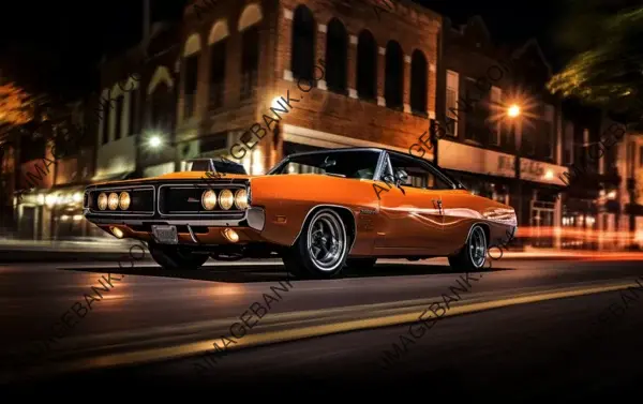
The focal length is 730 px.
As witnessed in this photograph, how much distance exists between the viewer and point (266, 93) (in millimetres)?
22906

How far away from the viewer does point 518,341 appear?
170 inches

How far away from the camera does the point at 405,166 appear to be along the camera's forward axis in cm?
988

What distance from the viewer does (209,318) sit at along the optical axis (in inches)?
191

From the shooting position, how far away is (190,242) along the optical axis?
24.7 ft

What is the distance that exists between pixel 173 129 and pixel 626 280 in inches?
831

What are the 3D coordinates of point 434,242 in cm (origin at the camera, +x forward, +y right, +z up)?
(942, 146, -52)

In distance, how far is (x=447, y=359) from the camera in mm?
3697

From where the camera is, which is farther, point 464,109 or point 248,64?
point 464,109

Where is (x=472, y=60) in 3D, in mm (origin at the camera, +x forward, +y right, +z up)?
(31469, 6482, 6090)

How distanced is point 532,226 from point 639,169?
36.9ft

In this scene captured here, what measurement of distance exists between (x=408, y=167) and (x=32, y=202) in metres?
30.1

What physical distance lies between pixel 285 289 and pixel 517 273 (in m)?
4.58

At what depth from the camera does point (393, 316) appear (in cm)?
513

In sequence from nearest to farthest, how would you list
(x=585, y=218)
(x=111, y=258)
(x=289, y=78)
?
1. (x=111, y=258)
2. (x=289, y=78)
3. (x=585, y=218)

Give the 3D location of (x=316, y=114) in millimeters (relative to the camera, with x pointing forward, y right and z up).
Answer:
(24078, -159, 2895)

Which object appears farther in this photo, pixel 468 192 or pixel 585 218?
pixel 585 218

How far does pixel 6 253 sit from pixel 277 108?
1080 cm

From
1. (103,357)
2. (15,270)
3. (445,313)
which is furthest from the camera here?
(15,270)

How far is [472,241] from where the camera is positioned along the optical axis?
10.5 meters

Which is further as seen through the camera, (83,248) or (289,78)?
(289,78)

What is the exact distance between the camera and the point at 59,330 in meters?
4.27

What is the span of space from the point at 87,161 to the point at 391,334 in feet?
103
